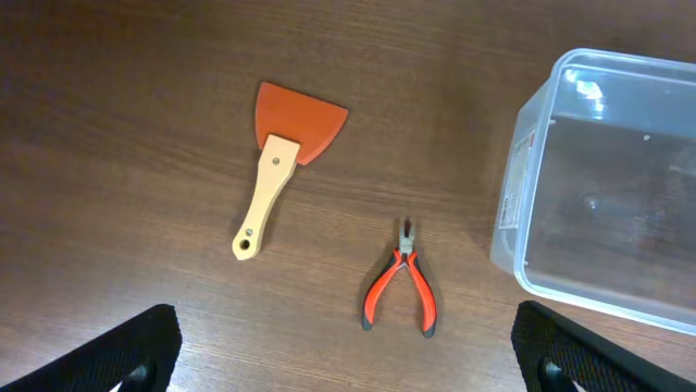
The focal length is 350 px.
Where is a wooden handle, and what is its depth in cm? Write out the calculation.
Location: (278, 154)
Edges: (245, 258), (285, 139)
Size in pixels = √((285 − 245)² + (258 − 139)²) = 126 px
Physical size ≈ 12.5 cm
Distance = focal length × physical size ÷ size in pixels = 350 × 12.5 ÷ 126 = 34.7 cm
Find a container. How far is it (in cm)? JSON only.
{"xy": [595, 232], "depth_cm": 34.1}
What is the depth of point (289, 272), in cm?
36.2
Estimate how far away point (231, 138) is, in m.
0.380
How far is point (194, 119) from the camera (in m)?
0.386
